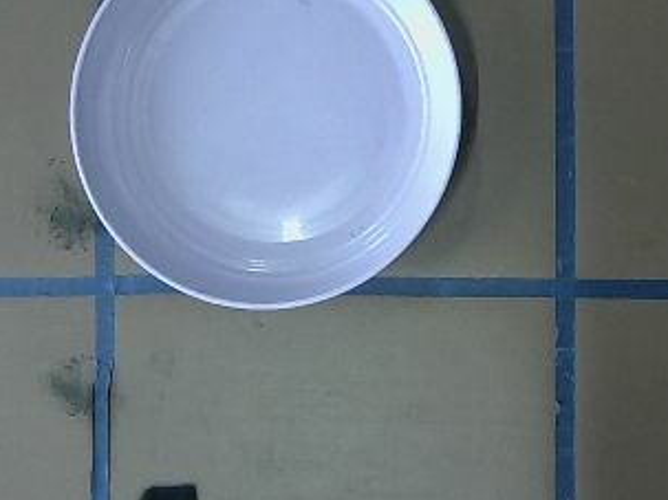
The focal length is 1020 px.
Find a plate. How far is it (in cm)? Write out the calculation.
Pixel: (270, 113)
Endpoints: (71, 110), (459, 110)
Size in pixels = 459 - 71 = 388 px
Actual size: about 19.3 cm
Distance = focal length * actual size / size in pixels = 1020 * 19.3 / 388 = 50.7 cm
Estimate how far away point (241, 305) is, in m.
0.50
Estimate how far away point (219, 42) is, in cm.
52.6
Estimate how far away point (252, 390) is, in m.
0.52
